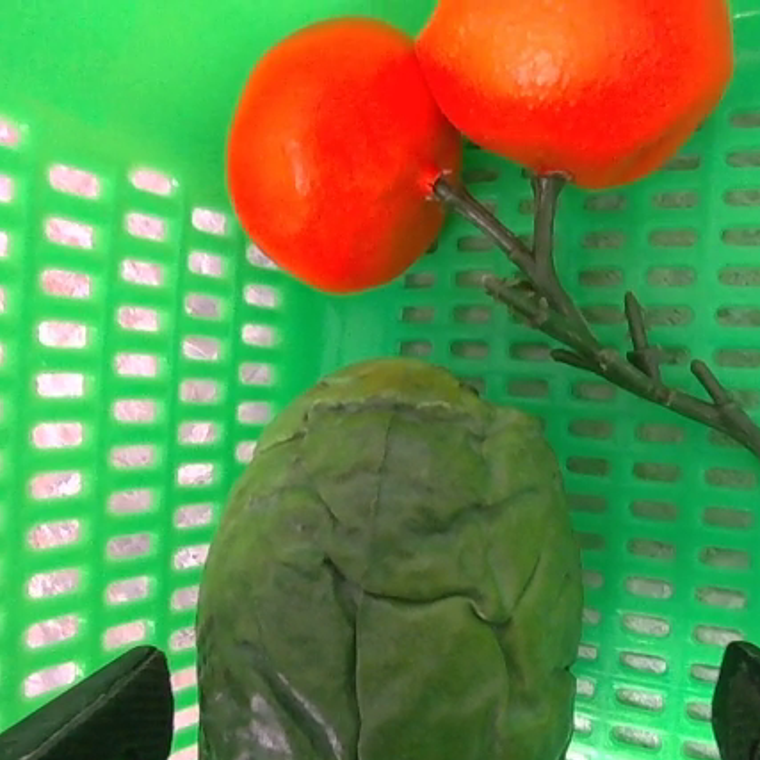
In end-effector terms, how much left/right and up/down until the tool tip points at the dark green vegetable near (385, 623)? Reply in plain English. Move 0.007m to the left and 0.016m up to align with the dark green vegetable near (385, 623).
